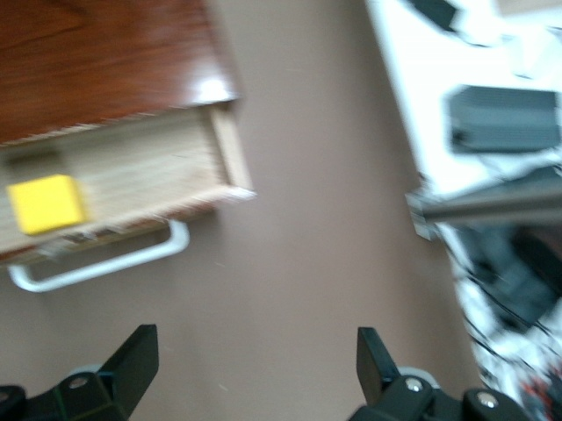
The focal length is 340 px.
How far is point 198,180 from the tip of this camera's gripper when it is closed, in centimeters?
29.2

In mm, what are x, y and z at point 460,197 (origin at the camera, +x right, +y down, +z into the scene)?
(289, -23, 550)

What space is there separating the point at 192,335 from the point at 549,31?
91.3 centimetres

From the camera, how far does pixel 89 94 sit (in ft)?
1.027

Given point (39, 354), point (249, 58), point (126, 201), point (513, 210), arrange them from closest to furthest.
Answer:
point (126, 201)
point (513, 210)
point (39, 354)
point (249, 58)

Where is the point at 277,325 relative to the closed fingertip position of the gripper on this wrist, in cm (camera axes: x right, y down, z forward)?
(0.2, 12.8, 39.6)

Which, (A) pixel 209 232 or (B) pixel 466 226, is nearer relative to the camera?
(A) pixel 209 232

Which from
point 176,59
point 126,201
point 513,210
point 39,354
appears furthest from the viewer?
point 39,354

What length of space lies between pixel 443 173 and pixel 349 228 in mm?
194

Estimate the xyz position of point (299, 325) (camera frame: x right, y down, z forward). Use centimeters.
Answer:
(2.7, 19.1, 56.9)

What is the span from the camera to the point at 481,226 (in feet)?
1.954

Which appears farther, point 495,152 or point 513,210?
point 495,152

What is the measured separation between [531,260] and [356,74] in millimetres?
460

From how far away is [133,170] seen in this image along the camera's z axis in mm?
404

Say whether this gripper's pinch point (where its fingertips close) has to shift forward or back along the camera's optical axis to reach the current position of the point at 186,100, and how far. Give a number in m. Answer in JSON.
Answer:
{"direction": "forward", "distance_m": 0.171}

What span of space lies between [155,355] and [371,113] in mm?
600

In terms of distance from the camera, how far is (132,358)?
4.88 inches

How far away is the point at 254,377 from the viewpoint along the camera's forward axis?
54.2cm

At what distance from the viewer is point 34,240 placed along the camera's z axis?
0.345 metres

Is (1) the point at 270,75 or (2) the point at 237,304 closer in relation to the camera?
(2) the point at 237,304

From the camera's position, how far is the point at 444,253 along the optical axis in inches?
25.97

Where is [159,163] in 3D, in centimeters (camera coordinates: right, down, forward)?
(-15.0, -5.9, 41.1)

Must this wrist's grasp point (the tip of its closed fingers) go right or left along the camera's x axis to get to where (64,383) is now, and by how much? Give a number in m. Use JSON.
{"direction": "left", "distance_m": 0.058}

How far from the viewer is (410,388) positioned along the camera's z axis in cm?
10.1

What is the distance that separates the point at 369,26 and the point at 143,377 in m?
0.719

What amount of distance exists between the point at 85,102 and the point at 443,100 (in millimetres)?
571

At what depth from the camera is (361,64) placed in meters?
0.650
